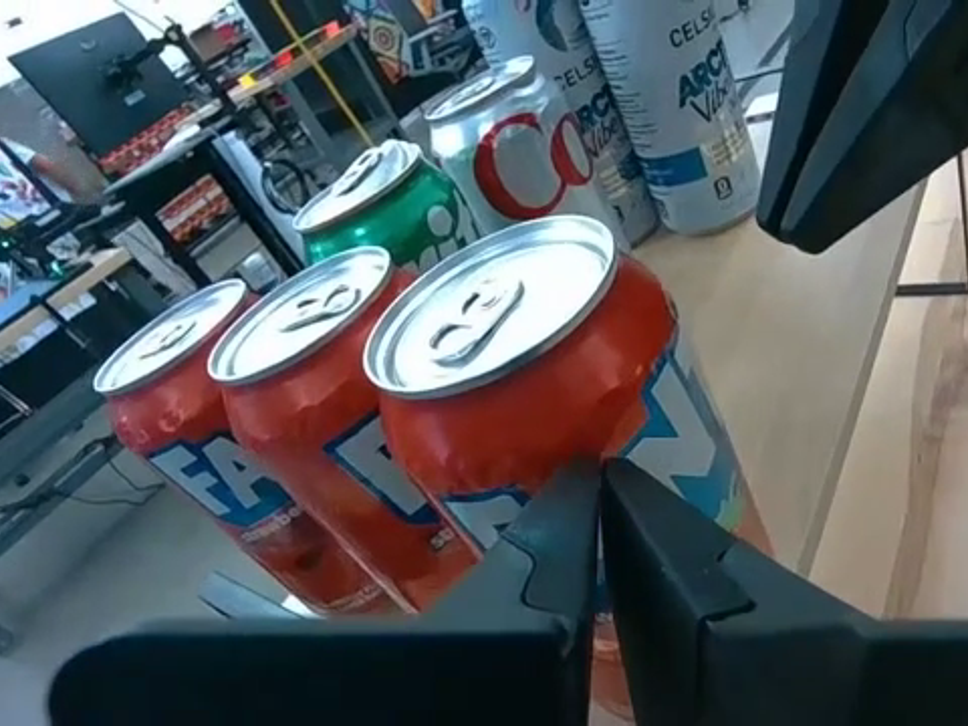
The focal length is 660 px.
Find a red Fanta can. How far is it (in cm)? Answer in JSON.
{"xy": [535, 370], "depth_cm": 10.5}
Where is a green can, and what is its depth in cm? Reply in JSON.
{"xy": [392, 208], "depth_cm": 22.6}
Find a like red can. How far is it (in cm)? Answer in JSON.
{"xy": [154, 382], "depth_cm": 18.5}
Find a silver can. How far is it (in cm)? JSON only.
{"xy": [660, 47], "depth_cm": 28.8}
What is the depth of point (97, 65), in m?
2.538
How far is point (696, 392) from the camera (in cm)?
12.4
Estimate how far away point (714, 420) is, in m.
0.131
